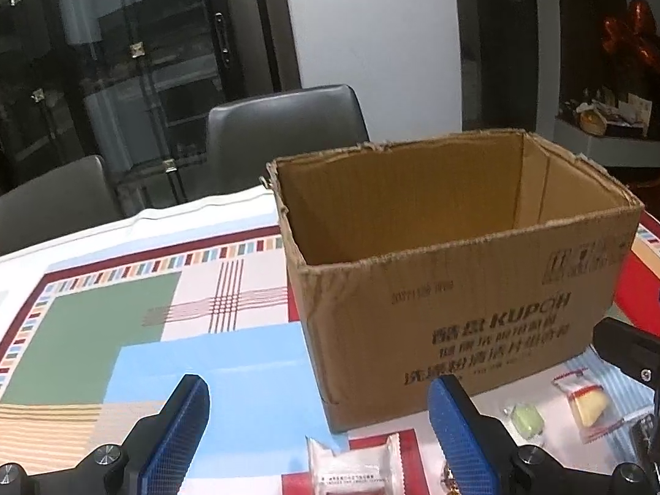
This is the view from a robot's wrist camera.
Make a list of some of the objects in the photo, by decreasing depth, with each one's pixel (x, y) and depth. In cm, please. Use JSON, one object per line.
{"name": "black leather chair", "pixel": [243, 136], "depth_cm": 81.5}
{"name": "green wrapped candy", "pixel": [526, 419], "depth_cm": 22.4}
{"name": "red clear snack packet", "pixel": [595, 415], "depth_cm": 21.1}
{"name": "cardboard box", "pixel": [490, 260], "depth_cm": 17.0}

